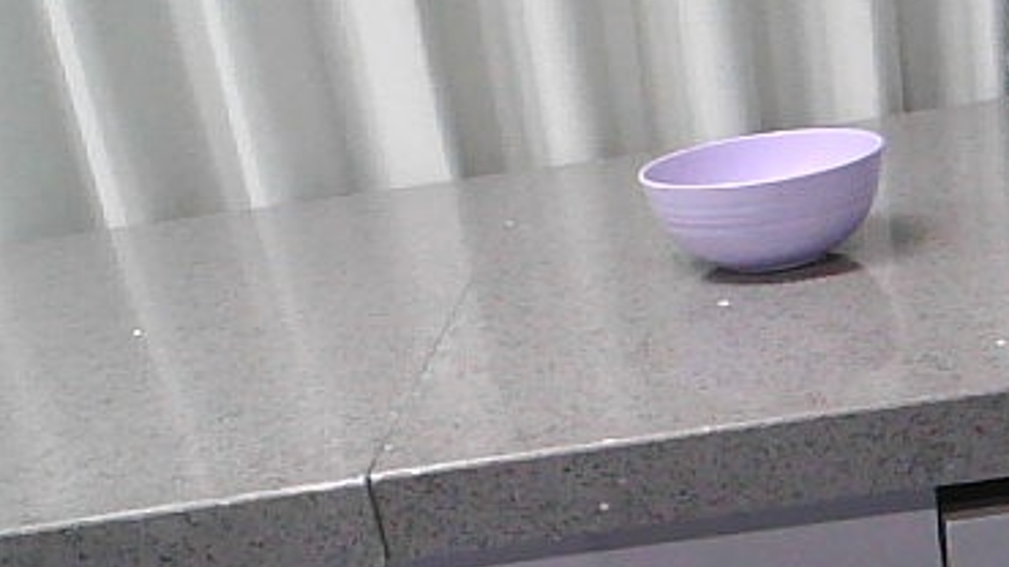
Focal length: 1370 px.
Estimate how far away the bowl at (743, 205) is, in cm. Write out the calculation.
True size ~ 11.5 cm
Edge pixels: (662, 219), (877, 183)
Size in the image = sqrt((877 - 662)**2 + (219 - 183)**2) = 218 px
Distance from the camera = focal length * true size / size in the image = 1370 * 11.5 / 218 = 72.3 cm
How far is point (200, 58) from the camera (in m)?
1.164
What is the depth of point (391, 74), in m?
1.148
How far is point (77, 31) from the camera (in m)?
1.123
